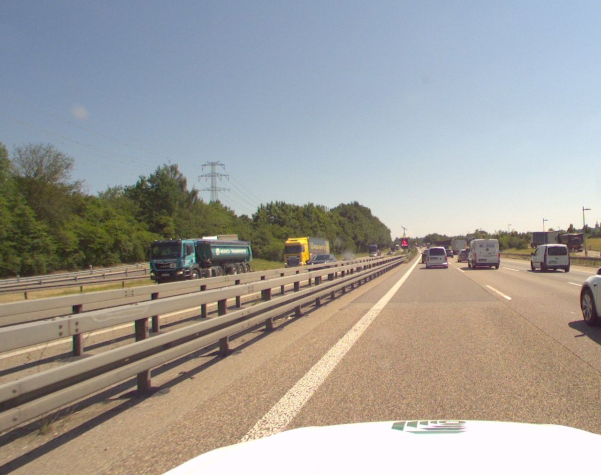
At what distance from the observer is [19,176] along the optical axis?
57945 mm

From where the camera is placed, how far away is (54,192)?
2364 inches

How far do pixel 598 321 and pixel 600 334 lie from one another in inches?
12.3

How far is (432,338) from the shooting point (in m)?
7.54

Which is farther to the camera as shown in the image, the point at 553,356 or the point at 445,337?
the point at 445,337

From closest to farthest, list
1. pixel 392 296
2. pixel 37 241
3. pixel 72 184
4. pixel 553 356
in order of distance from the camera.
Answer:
pixel 553 356 → pixel 392 296 → pixel 37 241 → pixel 72 184

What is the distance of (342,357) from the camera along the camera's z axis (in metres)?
6.68

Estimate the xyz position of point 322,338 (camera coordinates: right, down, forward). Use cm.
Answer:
(48, 177, 822)

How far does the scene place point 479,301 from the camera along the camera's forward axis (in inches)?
500

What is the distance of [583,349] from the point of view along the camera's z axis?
19.4 feet

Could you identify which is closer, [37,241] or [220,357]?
[220,357]

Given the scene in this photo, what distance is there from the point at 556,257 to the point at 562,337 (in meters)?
20.9

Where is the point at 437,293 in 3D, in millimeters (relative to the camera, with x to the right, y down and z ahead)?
(4825, 1936, 15151)

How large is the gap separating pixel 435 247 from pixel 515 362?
3001cm

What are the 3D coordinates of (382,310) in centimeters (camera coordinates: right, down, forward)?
(220, 187, 1171)

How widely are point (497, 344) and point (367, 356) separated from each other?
2110 millimetres

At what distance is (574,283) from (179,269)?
1000 inches

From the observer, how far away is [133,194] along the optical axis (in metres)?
88.9

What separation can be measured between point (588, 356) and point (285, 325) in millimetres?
6308

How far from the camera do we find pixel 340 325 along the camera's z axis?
30.9 ft

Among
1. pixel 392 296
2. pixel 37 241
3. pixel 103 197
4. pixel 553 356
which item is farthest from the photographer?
pixel 103 197

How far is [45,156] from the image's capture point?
59.8 meters

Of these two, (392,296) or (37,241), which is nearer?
(392,296)
